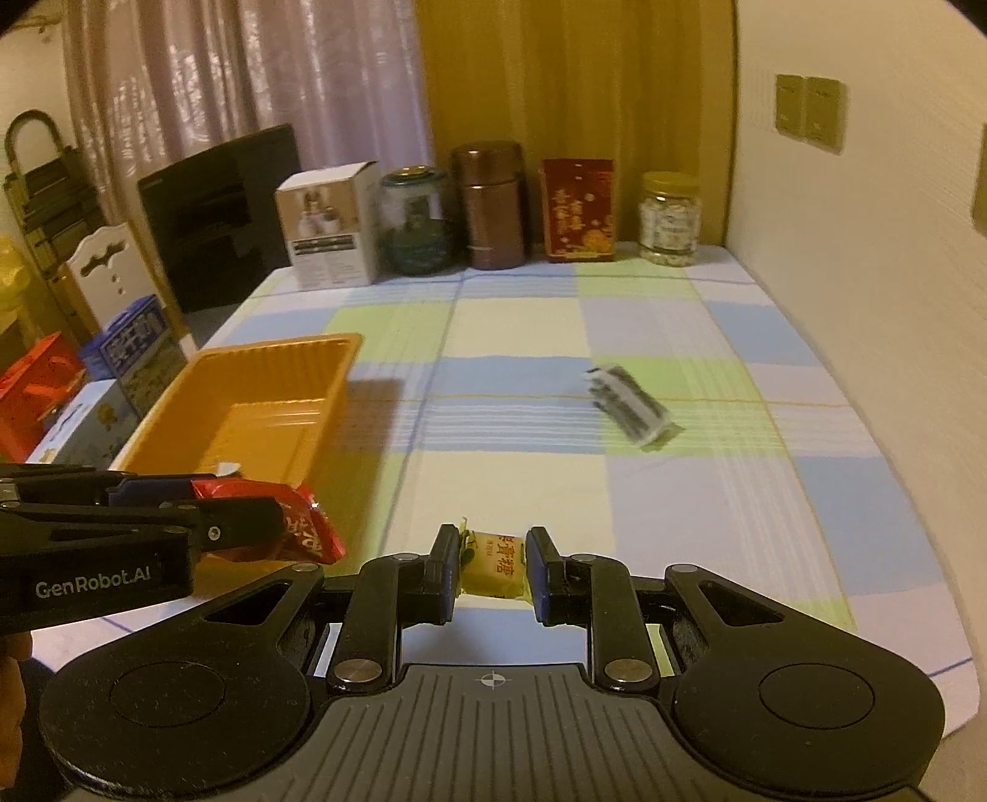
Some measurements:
the black-and-white snack packet near x=630, y=401 broader than 0.026 meters
yes

Which sits further from the lens, the black-and-white snack packet near x=630, y=401 or the small yellow candy near x=492, y=563?
the black-and-white snack packet

Straight-line distance, the black-and-white snack packet near x=630, y=401 to the small yellow candy near x=492, y=563 in m?
0.290 meters

